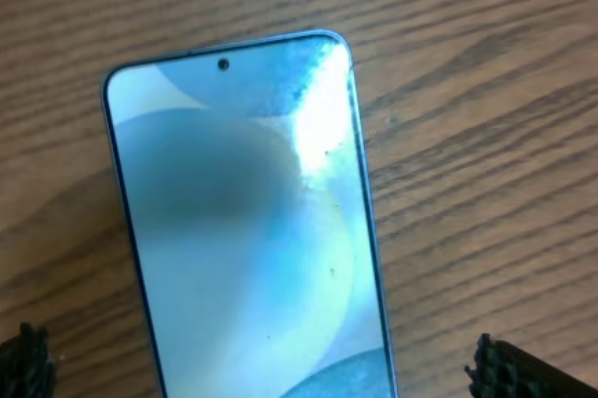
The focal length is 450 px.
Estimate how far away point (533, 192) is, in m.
0.150
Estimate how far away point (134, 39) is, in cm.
14.0
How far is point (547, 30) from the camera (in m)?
0.145
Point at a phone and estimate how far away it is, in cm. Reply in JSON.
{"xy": [233, 123], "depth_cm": 13.5}
